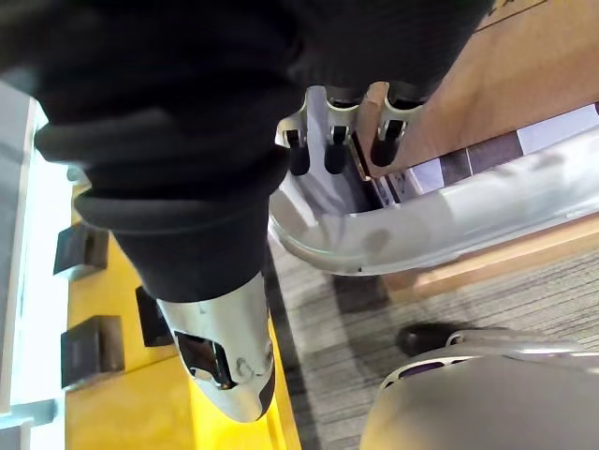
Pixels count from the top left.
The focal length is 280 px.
What's the distance from my viewpoint to the spot at pixel (x=126, y=361)? Reply in plain English.

Approximately 53.6 centimetres.

How far does the spot at pixel (x=496, y=268) sit from the spot at pixel (x=197, y=412)? Reply in plain English.

I'd say 58.9 centimetres.

What's the depth of the spot at pixel (x=527, y=42) in this frame? Reply in plain English.

That's 9.3 centimetres.

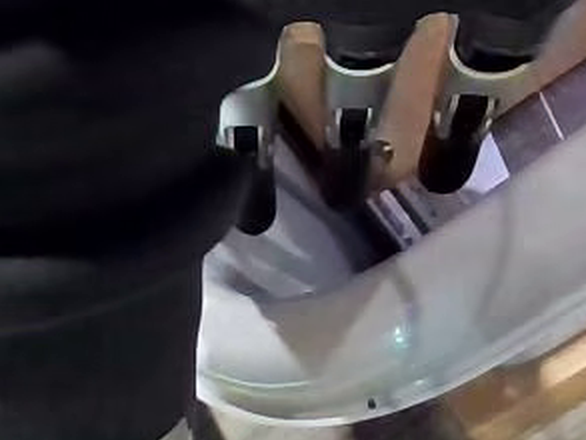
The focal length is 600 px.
What's the distance from my viewpoint to the spot at pixel (x=493, y=387)? Reply in plain English.

Approximately 42.4 centimetres.

How far does the spot at pixel (x=493, y=387) sit from the spot at pixel (x=481, y=329)? Reply in plain English.

I'd say 31.7 centimetres.

What's the depth of the spot at pixel (x=481, y=329) in this frame? Reply in plain English.

That's 13.7 centimetres.

